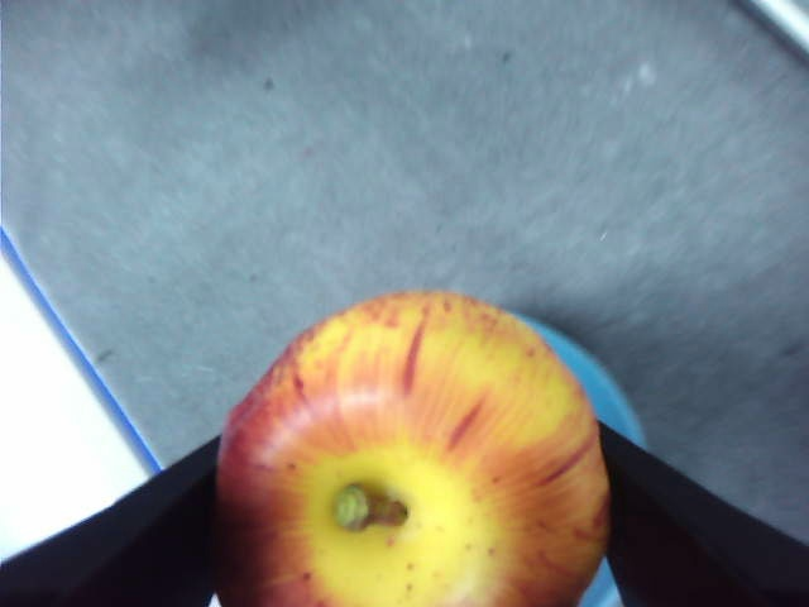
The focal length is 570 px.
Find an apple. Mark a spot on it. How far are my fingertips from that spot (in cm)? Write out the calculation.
Where the fingertips would meet: pixel (419, 438), depth ≈ 12.3 cm
Apple: pixel (412, 455), depth ≈ 8.5 cm
Forward = object depth - fingertip depth = 8.5 - 12.3 = -3.8 cm
Right of the fingertips ≈ -0.1 cm
Down from the fingertips ≈ -0.7 cm
Total distance = √(forward² + right² + down²) = √((-3.8)² + (-0.1)² + (-0.7)²) = 3.9 cm
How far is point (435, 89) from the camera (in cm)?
28.9
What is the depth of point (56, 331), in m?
0.283
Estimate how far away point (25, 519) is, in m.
0.266
